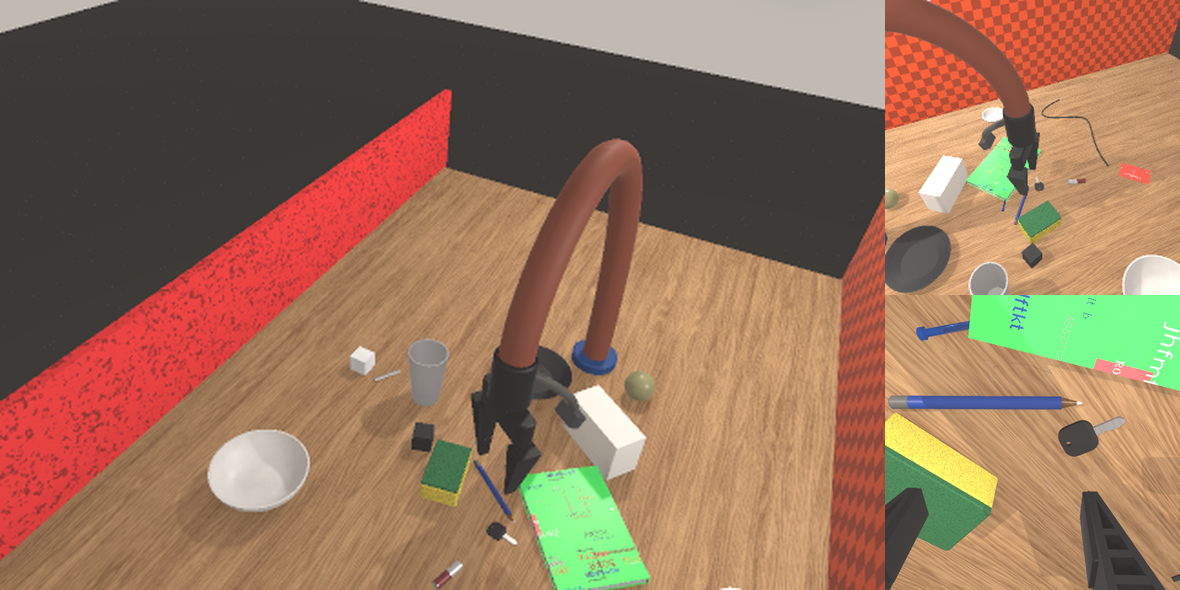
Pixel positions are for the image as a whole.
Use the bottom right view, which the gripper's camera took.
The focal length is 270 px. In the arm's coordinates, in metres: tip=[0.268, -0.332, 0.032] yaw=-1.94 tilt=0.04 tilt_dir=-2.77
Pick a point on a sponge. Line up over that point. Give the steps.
Sponge: at (926, 469)
Spot straight below the gripper: (1016, 420)
Error right in the image ~ -0.058 m
Error up in the image ~ -0.018 m
Image right, in the arm's axes = (cos(yaw), sin(yaw)) = (cos(-1.94), sin(-1.94)) = (-0.361, -0.933)
Image up, in the arm's axes = (-sin(yaw), cos(yaw)) = (0.933, -0.361)
Move = error right * image right + error up * image up = -0.058 * (-0.361, -0.933) + (-0.018) * (0.933, -0.361) = (0.004, 0.061) m
Target = tip + move = (0.268, -0.332) + (0.004, 0.061) = (0.272, -0.271) m
Length of the move = sqrt(0.004**2 + 0.061**2) = 0.061 m
Lined up before the move (within 0.02 m)? 0.061 >= 0.02, so no
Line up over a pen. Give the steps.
Pen: at (980, 402)
Spot straight below the gripper: (1016, 420)
Error right in the image ~ -0.022 m
Error up in the image ~ 0.019 m
Image right, in the arm's axes = (cos(yaw), sin(yaw)) = (cos(-1.94), sin(-1.94)) = (-0.361, -0.933)
Image up, in the arm's axes = (-sin(yaw), cos(yaw)) = (0.933, -0.361)
Move = error right * image right + error up * image up = -0.022 * (-0.361, -0.933) + 0.019 * (0.933, -0.361) = (0.026, 0.014) m
Target = tip + move = (0.268, -0.332) + (0.026, 0.014) = (0.294, -0.318) m
Length of the move = sqrt(0.026**2 + 0.014**2) = 0.030 m
Lined up before the move (within 0.02 m)? 0.030 >= 0.02, so no
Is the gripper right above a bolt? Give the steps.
Bolt: at (941, 330)
Spot straight below the gripper: (1016, 420)
Error right in the image ~ -0.041 m
Error up in the image ~ 0.065 m
Image right, in the arm's axes = (cos(yaw), sin(yaw)) = (cos(-1.94), sin(-1.94)) = (-0.361, -0.933)
Image up, in the arm's axes = (-sin(yaw), cos(yaw)) = (0.933, -0.361)
Move = error right * image right + error up * image up = -0.041 * (-0.361, -0.933) + 0.065 * (0.933, -0.361) = (0.075, 0.015) m
Target = tip + move = (0.268, -0.332) + (0.075, 0.015) = (0.343, -0.317) m
Length of the move = sqrt(0.075**2 + 0.015**2) = 0.076 m
Lined up (within 0.02 m)? 0.076 >= 0.02, so no
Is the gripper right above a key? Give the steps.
Key: at (1085, 435)
Spot straight below the gripper: (1016, 420)
Error right in the image ~ 0.052 m
Error up in the image ~ -0.010 m
Image right, in the arm's axes = (cos(yaw), sin(yaw)) = (cos(-1.94), sin(-1.94)) = (-0.361, -0.933)
Image up, in the arm's axes = (-sin(yaw), cos(yaw)) = (0.933, -0.361)
Move = error right * image right + error up * image up = 0.052 * (-0.361, -0.933) + (-0.010) * (0.933, -0.361) = (-0.028, -0.045) m
Target = tip + move = (0.268, -0.332) + (-0.028, -0.045) = (0.240, -0.377) m
Length of the move = sqrt((-0.028)**2 + (-0.045)**2) = 0.053 m
Lined up (within 0.02 m)? 0.053 >= 0.02, so no
